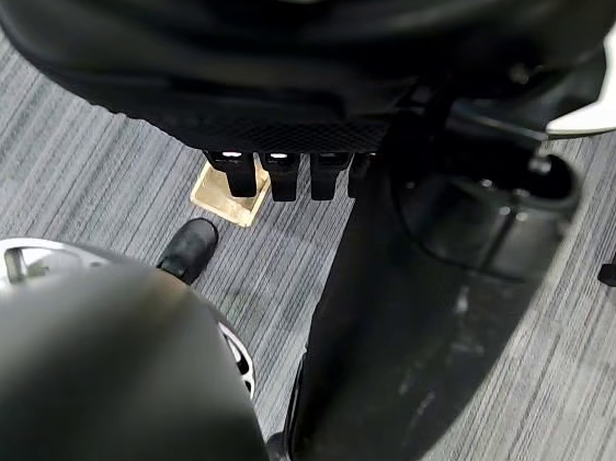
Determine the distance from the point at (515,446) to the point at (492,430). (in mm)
Around 62 millimeters, point to point.
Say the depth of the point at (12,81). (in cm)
54.6 centimeters.
